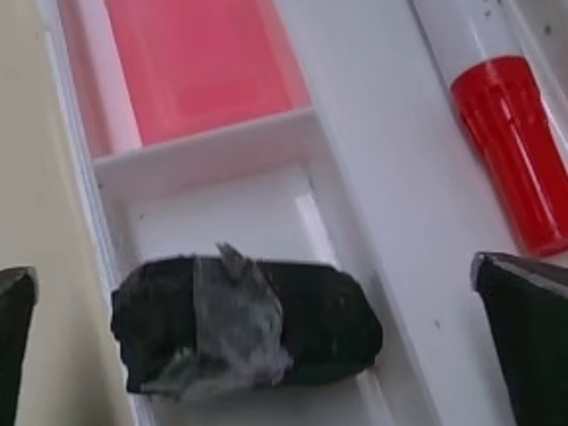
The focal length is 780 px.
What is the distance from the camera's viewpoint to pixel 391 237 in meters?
0.131

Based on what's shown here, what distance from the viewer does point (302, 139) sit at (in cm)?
12.7

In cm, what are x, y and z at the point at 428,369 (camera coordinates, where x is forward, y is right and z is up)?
(12.1, 2.2, -2.4)

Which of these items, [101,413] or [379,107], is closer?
[101,413]

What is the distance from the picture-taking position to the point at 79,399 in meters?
0.115

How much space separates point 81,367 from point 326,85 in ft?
0.214

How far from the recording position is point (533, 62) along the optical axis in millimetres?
142

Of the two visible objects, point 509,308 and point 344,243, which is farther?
point 344,243

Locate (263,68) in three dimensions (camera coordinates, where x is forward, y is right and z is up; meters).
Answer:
(0.126, -0.004, 0.023)

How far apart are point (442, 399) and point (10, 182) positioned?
0.079 meters

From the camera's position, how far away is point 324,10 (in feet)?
0.486

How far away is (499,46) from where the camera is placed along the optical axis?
13.4cm

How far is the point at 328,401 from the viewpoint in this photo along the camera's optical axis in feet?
0.389

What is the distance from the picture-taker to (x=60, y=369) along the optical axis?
117mm

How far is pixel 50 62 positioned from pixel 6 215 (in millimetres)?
31

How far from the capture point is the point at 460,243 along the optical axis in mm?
131

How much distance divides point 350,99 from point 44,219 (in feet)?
0.189

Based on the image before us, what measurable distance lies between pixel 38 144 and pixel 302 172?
4.7 centimetres

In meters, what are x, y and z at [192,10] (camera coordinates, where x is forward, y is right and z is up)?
(0.130, -0.016, 0.034)

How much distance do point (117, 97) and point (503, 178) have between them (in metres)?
0.065

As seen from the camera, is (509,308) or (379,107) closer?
(509,308)
